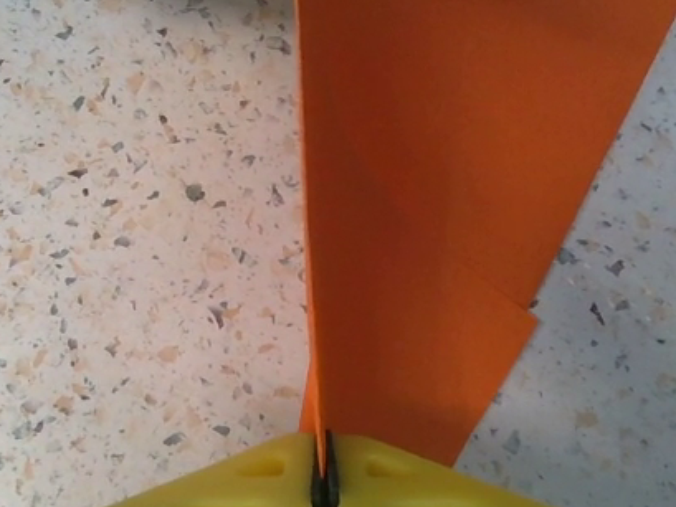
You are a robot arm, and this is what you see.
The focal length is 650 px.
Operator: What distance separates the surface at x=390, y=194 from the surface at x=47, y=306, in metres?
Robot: It's about 0.065 m.
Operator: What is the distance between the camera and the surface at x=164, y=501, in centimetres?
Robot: 7.1 cm or so.
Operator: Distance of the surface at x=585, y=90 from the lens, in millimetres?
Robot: 133 mm from the camera.
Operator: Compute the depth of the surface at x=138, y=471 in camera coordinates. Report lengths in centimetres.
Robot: Roughly 10.7 cm.
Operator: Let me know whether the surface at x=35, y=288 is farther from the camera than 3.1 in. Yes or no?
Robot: yes
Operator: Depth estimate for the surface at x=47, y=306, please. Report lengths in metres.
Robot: I'd say 0.114 m.
